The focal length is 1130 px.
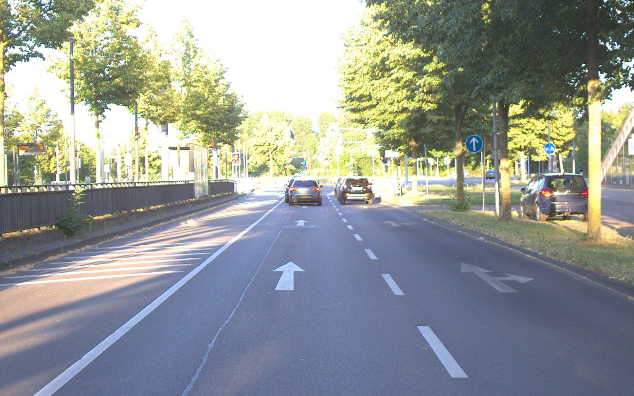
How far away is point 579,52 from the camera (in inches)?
909

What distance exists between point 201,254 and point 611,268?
9.10 m

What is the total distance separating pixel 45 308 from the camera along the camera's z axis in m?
13.8

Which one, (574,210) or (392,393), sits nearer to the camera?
(392,393)

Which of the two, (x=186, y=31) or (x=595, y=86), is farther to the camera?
(x=186, y=31)

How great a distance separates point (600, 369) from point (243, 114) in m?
53.7

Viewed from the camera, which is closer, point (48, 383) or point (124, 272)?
point (48, 383)

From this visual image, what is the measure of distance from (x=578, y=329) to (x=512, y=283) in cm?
500

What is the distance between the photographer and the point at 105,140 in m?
32.6

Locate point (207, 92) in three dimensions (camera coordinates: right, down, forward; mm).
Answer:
(-4863, -4575, 51291)

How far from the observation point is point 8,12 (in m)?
21.5

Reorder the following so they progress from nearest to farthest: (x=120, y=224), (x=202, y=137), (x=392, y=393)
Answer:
(x=392, y=393), (x=120, y=224), (x=202, y=137)

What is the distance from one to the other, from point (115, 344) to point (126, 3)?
2392 centimetres

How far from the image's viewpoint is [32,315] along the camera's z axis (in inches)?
513

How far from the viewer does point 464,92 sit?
34716 millimetres

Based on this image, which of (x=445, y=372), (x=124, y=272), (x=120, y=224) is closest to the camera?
(x=445, y=372)

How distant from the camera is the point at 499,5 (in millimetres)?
19103

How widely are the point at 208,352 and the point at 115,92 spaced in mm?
22621

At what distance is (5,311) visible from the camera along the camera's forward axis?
529 inches

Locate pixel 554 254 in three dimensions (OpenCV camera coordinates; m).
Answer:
(4.40, 1.10, 20.79)

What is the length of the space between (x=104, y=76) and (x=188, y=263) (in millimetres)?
12978

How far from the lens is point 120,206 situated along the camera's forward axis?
103 ft

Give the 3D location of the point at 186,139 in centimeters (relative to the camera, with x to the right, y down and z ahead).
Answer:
(-595, -253, 5239)
